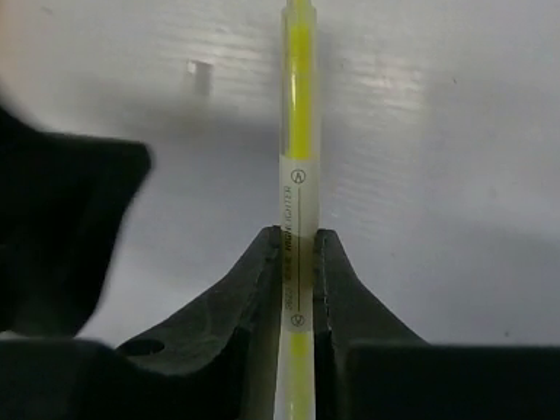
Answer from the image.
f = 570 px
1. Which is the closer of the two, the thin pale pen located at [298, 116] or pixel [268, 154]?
The thin pale pen located at [298, 116].
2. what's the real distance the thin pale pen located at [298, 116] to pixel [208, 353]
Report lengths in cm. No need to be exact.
Approx. 7 cm.
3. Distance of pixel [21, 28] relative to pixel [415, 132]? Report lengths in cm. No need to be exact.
Approx. 22 cm.
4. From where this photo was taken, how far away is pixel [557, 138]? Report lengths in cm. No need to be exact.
Approx. 23 cm.
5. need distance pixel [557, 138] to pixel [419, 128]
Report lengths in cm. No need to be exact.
Approx. 6 cm.
